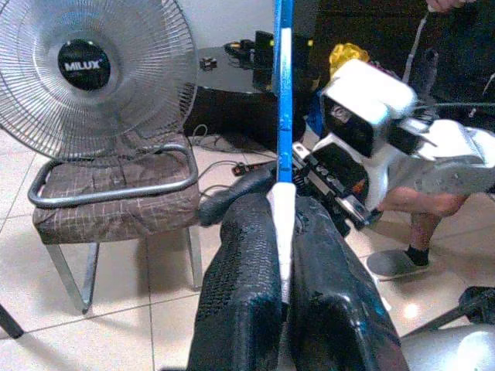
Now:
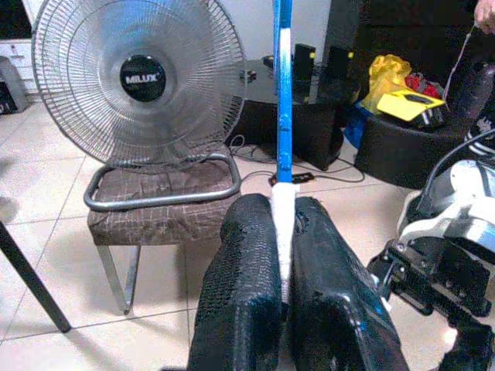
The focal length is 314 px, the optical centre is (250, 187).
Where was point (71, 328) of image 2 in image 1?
[23, 333]
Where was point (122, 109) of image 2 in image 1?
[63, 98]
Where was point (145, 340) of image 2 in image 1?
[105, 339]
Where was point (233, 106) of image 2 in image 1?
[186, 95]
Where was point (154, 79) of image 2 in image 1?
[97, 66]
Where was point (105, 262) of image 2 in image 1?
[56, 261]
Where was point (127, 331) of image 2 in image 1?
[86, 331]
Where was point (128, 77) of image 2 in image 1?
[67, 64]
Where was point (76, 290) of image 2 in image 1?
[28, 292]
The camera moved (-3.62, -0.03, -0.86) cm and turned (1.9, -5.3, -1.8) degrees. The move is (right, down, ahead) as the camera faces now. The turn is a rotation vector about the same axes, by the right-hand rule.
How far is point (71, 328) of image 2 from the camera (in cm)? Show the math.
Match in image 1: (23, 333)
Lens distortion: small
Without the rotation = (23, 333) rotated by (-1.9, 5.3, 1.8) degrees = (57, 330)
Disparity in x = 57 - 71 = -14 px
Pixels from centre = 57 - 250 = -193 px
Depth = (focal length * move right - pixels from centre * move ahead) / disparity = (314 * (-3.62) - (-193) * (-0.86)) / (-14) = (-1136.68 - 165.98) / (-14) = -1302.66 / (-14) = 93.0 cm
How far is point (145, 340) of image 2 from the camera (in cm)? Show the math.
Match in image 1: (105, 339)
Lens distortion: small
Without the rotation = (105, 339) rotated by (-1.9, 5.3, 1.8) degrees = (132, 342)
Disparity in x = 132 - 145 = -13 px
Pixels from centre = 132 - 250 = -118 px
Depth = (focal length * move right - pixels from centre * move ahead) / disparity = (314 * (-3.62) - (-118) * (-0.86)) / (-13) = (-1136.68 - 101.48) / (-13) = -1238.16 / (-13) = 95.2 cm
